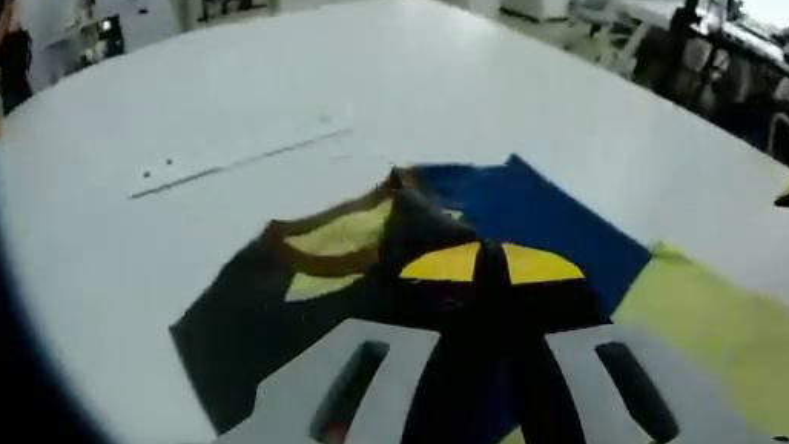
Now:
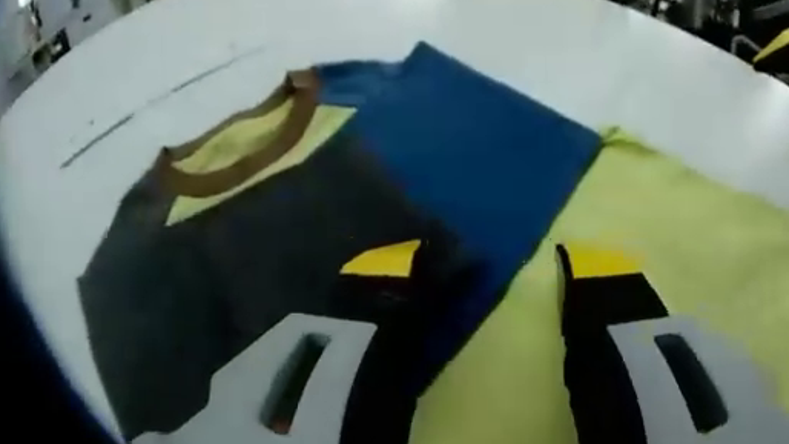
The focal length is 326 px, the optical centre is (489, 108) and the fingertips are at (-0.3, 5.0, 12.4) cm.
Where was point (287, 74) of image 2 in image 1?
[392, 170]
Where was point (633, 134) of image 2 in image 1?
[675, 247]
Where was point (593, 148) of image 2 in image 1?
[643, 259]
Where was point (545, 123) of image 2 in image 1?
[605, 235]
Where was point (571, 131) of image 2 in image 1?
[626, 244]
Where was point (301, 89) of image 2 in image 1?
[407, 187]
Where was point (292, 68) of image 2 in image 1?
[396, 164]
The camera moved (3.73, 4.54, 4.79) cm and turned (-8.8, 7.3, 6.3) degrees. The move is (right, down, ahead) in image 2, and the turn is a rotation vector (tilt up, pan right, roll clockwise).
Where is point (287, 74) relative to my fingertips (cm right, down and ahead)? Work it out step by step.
Match in image 1: (392, 170)
Lens distortion: too large to triangulate
Estimated depth ≈ 20.8 cm
Right of the camera ≈ -15.0 cm
Down from the camera ≈ -2.5 cm
From the fingertips = (right, down, depth) − fingertips = (-15.0, -2.5, 20.8) − (-0.3, 5.0, 12.4) = (-14.7, -7.5, 8.4) cm
If I closed now, would that point be between the fingertips? no
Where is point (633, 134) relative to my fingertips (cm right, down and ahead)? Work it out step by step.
Match in image 1: (675, 247)
Lens distortion: too large to triangulate
Estimated depth ≈ 20.9 cm
Right of the camera ≈ 9.9 cm
Down from the camera ≈ 1.8 cm
From the fingertips = (right, down, depth) − fingertips = (9.9, 1.8, 20.9) − (-0.3, 5.0, 12.4) = (10.2, -3.2, 8.5) cm
If I closed now, would that point be between the fingertips? no
